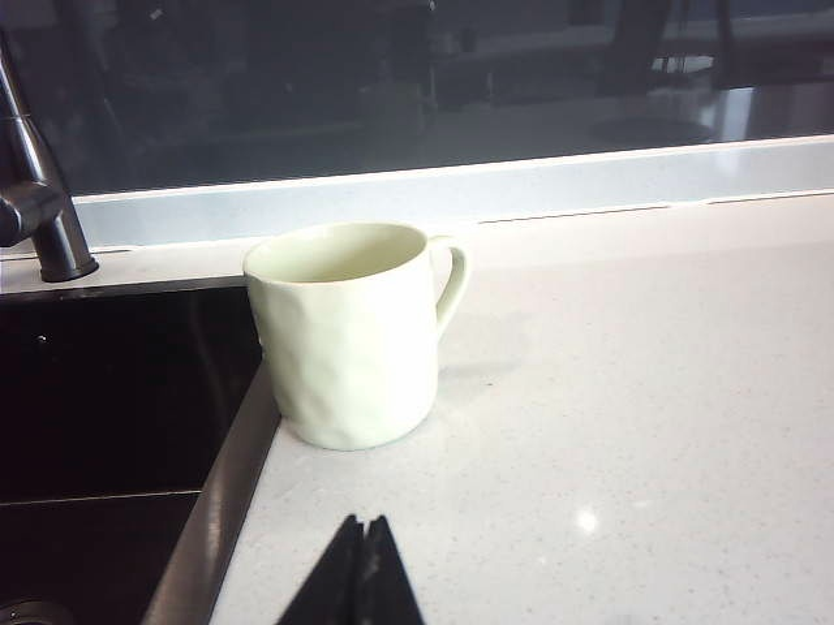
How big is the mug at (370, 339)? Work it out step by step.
Actual size ≈ 11.9 cm
Opposite edges: (347, 222), (390, 441)
Size in pixels = √((390 − 347)² + (441 − 222)²) = 223 px
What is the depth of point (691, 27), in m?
0.55
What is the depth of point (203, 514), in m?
0.26
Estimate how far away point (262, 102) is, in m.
0.57
